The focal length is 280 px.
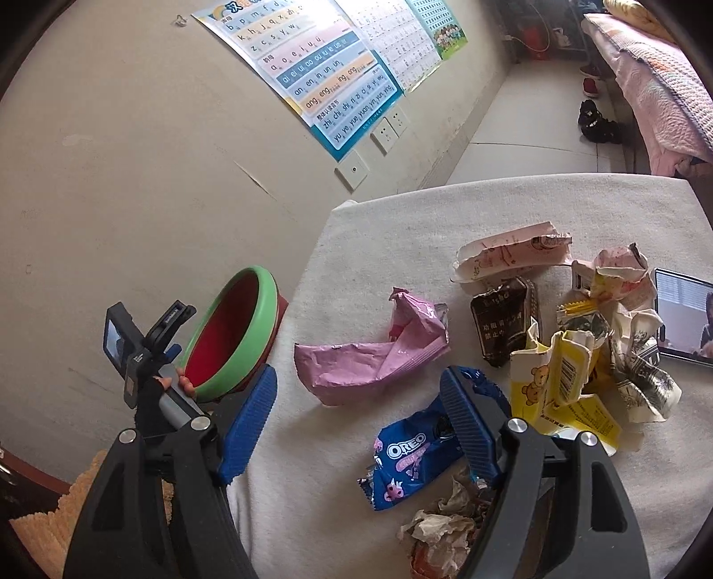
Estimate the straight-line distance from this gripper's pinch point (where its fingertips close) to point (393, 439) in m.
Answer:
0.091

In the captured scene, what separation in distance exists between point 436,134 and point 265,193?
0.725 m

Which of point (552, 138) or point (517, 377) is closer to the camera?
point (517, 377)

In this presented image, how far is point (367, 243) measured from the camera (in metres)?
0.342

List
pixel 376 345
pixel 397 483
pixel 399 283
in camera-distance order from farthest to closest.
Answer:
pixel 399 283 → pixel 376 345 → pixel 397 483

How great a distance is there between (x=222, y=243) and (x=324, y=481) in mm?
510

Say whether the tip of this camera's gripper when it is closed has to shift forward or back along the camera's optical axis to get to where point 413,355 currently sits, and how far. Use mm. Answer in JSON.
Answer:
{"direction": "forward", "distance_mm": 79}

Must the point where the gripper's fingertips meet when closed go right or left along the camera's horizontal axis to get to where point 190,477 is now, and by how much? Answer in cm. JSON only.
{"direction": "left", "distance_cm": 4.3}

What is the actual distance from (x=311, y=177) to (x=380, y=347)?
1.811 feet

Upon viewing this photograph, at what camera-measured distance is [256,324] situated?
0.339m

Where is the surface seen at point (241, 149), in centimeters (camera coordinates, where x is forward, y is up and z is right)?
(49.3, 32.8, -25.2)

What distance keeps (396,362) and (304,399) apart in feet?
0.413

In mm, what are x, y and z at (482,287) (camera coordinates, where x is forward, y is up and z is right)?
(207, 11, 102)

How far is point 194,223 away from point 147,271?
141mm

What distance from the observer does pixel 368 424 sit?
0.743ft

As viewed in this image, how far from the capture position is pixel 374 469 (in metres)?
0.159

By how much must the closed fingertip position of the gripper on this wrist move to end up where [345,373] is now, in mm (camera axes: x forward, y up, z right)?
(87, -23, -11)

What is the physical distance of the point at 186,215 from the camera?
46.6 cm

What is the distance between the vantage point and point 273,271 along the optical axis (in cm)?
64.7

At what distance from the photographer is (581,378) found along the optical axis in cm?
10.4

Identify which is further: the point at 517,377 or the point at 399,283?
the point at 399,283

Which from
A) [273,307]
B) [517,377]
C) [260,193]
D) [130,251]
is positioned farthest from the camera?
[260,193]

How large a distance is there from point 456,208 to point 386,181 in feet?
1.873

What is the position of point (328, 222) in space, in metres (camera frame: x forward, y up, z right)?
(0.421, 0.124, -0.045)

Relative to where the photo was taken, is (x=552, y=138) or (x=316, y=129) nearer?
(x=316, y=129)

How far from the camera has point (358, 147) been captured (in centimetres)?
69.1

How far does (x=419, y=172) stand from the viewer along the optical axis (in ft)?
2.888
